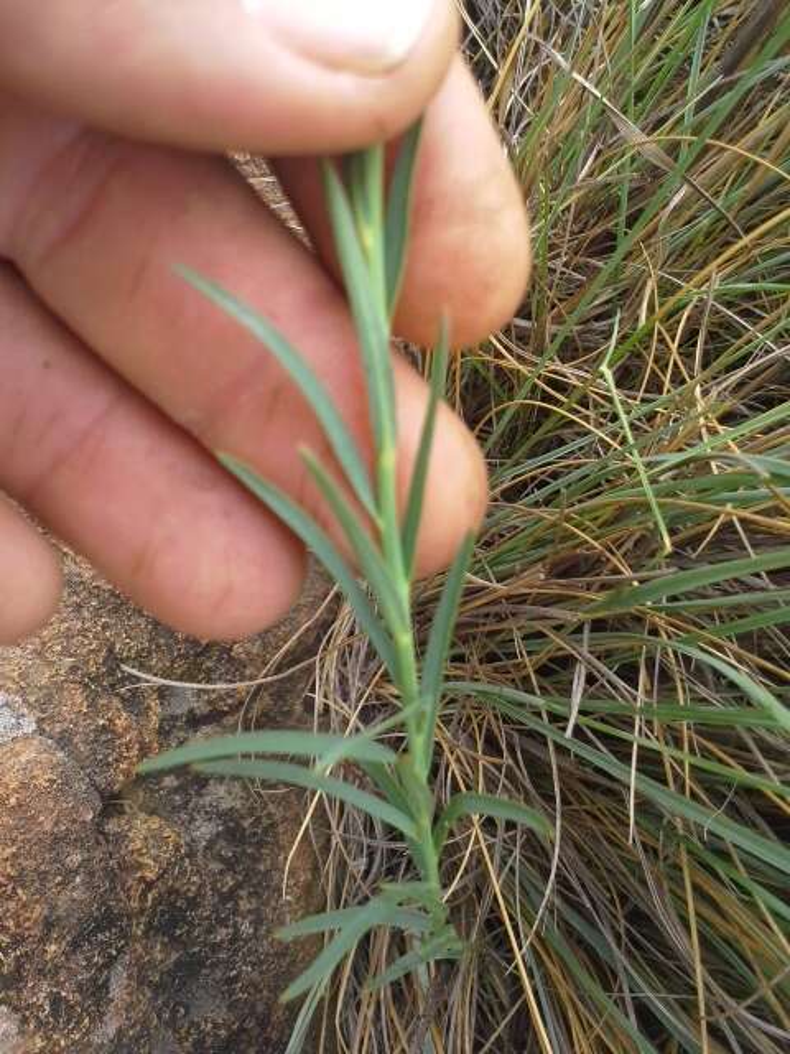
Query: To pick up the narrow pointed leaf @ 362,310, how wide is it across? No need to be exact. Spell it out.
Result: three millimetres
Query: Find the depth of the narrow pointed leaf @ 362,310. No need to be exact. Spell it out.
Result: two hundred seven millimetres
Query: how big is the narrow pointed leaf @ 362,310 lengthwise
No need to be exact. Spell it out.
Result: thirty-six millimetres
